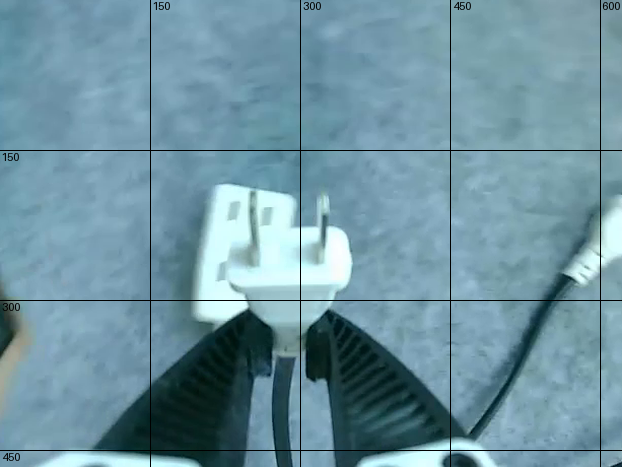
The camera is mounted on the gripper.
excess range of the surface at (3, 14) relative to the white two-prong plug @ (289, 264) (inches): 3.3
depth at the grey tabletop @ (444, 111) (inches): 7.6
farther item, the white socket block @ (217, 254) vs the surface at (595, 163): surface at (595, 163)
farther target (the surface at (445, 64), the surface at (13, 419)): surface at (445, 64)
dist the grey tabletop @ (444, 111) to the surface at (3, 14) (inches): 7.2
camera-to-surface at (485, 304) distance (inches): 7.3
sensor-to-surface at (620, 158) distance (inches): 7.8
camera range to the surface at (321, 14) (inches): 7.6
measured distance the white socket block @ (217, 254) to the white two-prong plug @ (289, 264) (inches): 2.7
